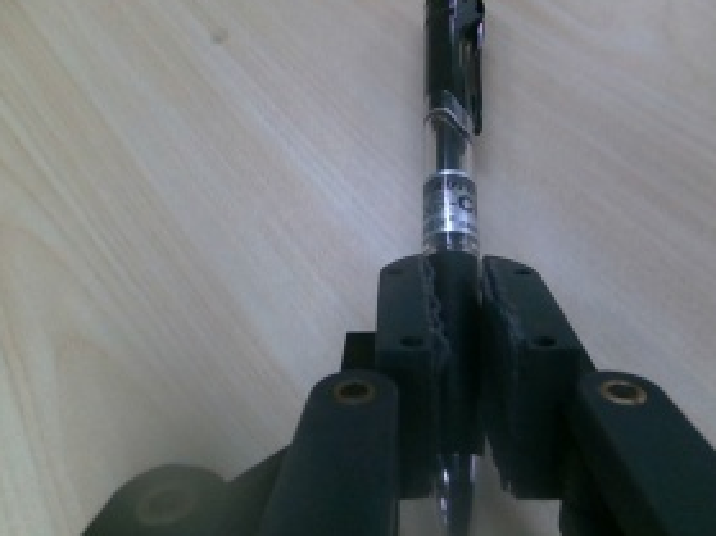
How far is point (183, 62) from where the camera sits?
6.88 inches

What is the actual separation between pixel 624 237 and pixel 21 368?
14.4 centimetres

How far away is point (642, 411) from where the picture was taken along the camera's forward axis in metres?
0.063

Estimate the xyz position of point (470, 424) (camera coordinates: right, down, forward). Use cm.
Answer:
(1.8, 2.5, 8.9)

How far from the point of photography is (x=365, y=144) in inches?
5.84

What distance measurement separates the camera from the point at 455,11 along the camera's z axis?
0.140 metres

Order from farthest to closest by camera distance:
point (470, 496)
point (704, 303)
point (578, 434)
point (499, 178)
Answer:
1. point (499, 178)
2. point (704, 303)
3. point (470, 496)
4. point (578, 434)

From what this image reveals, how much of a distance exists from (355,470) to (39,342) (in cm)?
11.2

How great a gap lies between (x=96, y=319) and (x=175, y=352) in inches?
0.93

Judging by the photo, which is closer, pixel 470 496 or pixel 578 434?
pixel 578 434

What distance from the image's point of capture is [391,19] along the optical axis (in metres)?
0.168

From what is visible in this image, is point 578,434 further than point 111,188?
No

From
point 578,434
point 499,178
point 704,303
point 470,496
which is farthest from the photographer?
point 499,178

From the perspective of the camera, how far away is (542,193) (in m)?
0.133

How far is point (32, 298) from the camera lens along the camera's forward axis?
0.476ft

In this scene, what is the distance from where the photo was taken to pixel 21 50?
0.623ft

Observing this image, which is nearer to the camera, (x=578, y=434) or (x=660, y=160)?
(x=578, y=434)

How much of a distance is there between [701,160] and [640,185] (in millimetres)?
17

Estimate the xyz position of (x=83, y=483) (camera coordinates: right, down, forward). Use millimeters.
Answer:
(-58, 46, 122)

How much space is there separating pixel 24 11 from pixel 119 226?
0.104 meters

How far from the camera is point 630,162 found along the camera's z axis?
132 millimetres

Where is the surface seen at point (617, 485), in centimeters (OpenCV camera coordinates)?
(2.7, 2.3, 5.5)

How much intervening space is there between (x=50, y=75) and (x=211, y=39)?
5.2 centimetres
